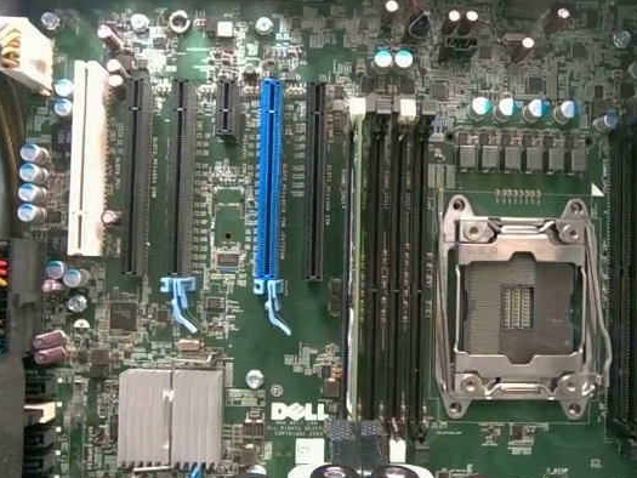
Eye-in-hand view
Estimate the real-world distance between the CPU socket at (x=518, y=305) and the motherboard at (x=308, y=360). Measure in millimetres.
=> 101
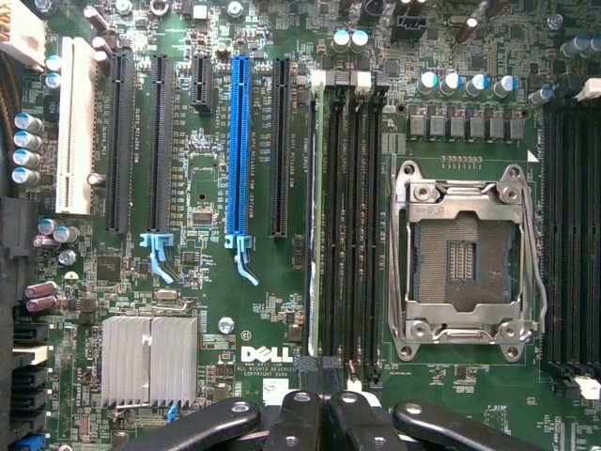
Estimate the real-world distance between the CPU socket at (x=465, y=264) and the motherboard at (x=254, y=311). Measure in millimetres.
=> 112
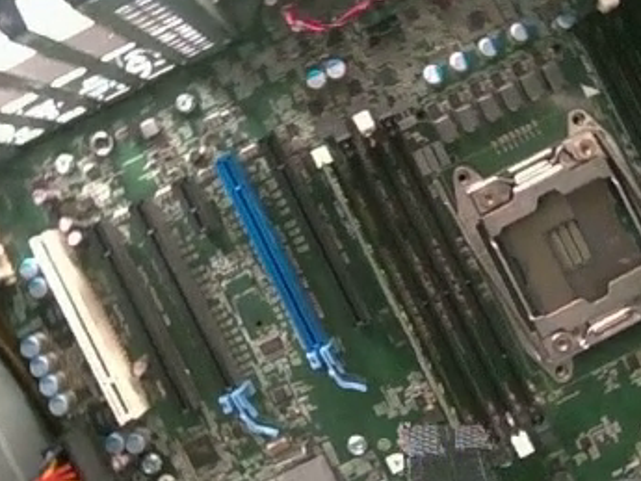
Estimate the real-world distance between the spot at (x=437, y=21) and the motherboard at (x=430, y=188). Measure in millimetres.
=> 73
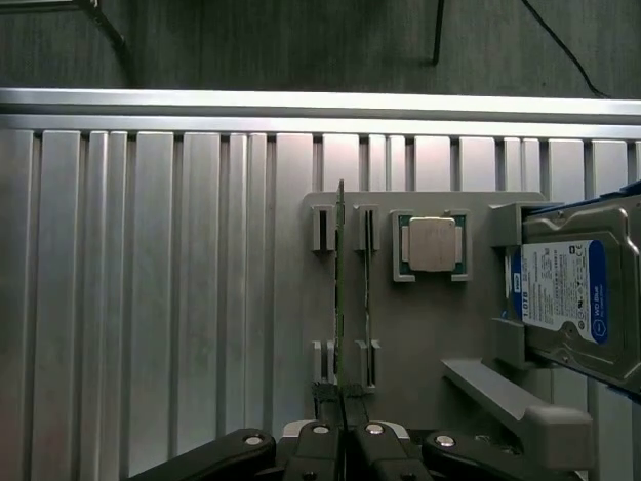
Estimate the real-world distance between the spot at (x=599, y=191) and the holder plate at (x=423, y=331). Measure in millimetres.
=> 202
